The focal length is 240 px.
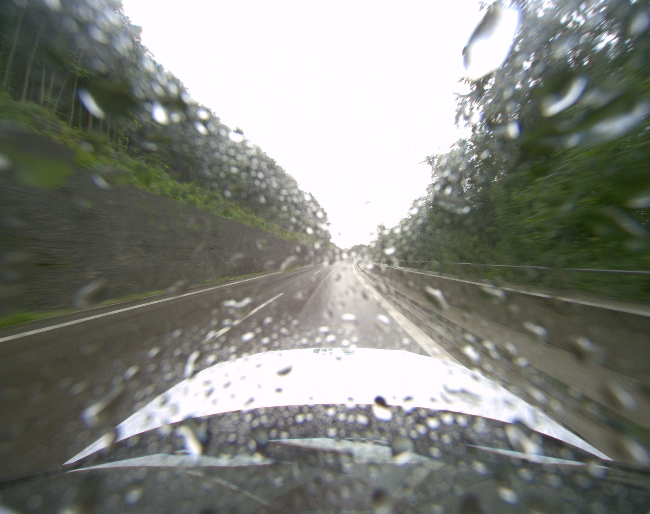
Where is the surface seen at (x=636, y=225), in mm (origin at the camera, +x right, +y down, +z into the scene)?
(7612, -734, 6027)

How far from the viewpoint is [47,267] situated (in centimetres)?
700

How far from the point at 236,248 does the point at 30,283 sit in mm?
14415

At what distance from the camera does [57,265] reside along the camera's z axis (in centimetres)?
726

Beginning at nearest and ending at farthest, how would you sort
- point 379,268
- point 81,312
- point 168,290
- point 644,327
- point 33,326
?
point 644,327
point 33,326
point 81,312
point 168,290
point 379,268

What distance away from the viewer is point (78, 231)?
8.25 meters

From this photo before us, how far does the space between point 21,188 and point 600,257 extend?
17.2m

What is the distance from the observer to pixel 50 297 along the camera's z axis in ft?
22.0

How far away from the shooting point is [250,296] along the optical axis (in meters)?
9.69

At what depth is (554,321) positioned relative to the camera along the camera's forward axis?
349 centimetres

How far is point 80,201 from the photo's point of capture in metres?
8.75

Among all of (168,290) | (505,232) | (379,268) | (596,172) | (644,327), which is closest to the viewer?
(644,327)

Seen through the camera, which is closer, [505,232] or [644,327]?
[644,327]

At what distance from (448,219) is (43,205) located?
37.6 m

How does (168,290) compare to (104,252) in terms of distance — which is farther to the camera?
(168,290)

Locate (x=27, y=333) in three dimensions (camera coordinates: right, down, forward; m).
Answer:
(-6.27, 1.59, 5.05)

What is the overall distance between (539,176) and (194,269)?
15.8m

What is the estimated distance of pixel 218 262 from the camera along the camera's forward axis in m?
17.0

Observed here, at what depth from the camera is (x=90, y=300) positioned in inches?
308

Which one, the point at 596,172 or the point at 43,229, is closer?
the point at 596,172

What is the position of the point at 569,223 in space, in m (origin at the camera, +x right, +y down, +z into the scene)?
(6.88, -0.90, 6.99)

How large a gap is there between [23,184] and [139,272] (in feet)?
13.6

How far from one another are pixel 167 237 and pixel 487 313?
1401 centimetres
